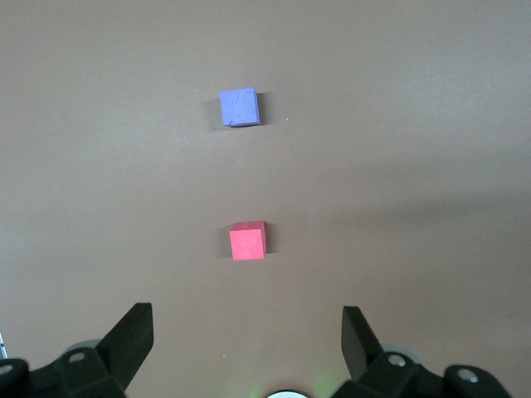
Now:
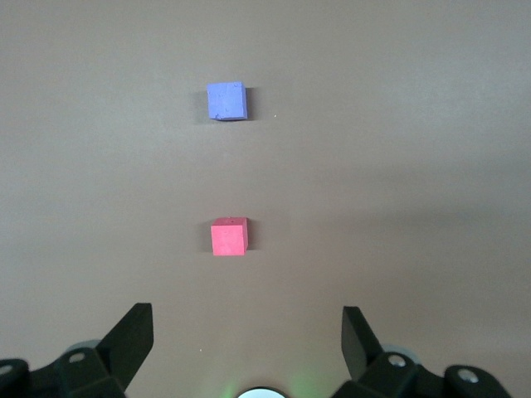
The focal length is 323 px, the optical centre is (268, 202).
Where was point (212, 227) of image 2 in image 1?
[231, 232]
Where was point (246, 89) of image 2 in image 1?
[258, 95]
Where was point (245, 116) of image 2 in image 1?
[258, 121]
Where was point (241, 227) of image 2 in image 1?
[259, 231]
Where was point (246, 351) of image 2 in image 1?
[269, 355]
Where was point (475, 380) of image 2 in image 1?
on the gripper
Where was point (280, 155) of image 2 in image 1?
[294, 157]
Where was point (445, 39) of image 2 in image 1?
[453, 33]
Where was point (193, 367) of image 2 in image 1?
[217, 372]
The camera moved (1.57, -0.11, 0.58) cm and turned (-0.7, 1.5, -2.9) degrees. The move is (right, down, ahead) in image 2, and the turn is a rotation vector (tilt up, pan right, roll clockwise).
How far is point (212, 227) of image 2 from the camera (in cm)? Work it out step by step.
Match in image 1: (231, 232)
Lens distortion: small
With the camera's turn undone = (231, 232) rotated by (0.7, -1.5, 2.9) degrees = (221, 226)
Shift in x = 221 - 212 = 9 px, too small to triangulate
Estimated depth ≈ 59.8 cm
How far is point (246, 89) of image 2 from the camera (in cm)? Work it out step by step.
Match in image 1: (258, 95)
Lens distortion: small
With the camera's turn undone = (258, 95) rotated by (0.7, -1.5, 2.9) degrees = (255, 90)
Shift in x = 255 - 246 = 9 px, too small to triangulate
Estimated depth ≈ 60.2 cm
